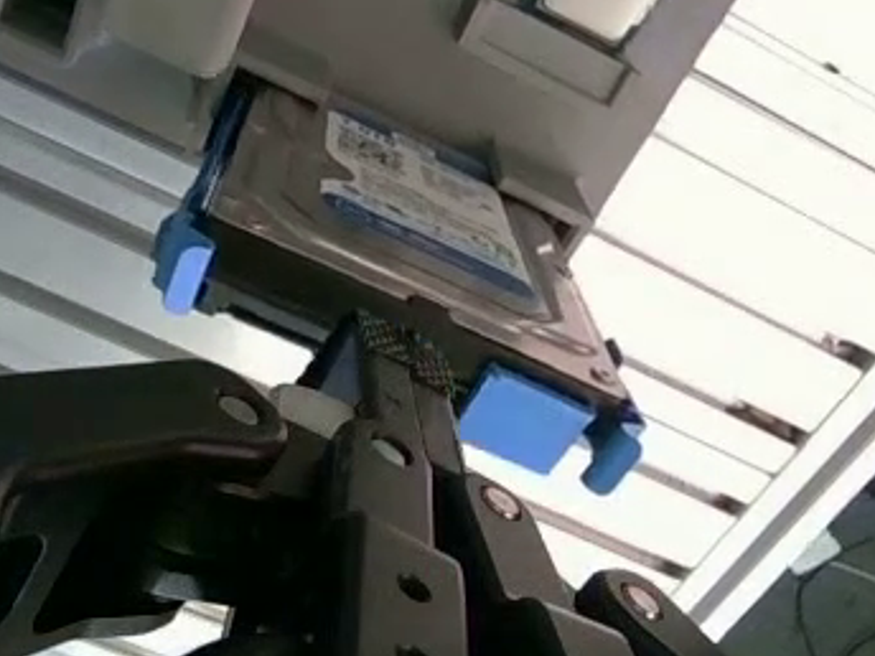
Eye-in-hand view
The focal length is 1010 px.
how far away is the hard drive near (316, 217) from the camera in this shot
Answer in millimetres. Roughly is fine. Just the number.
229
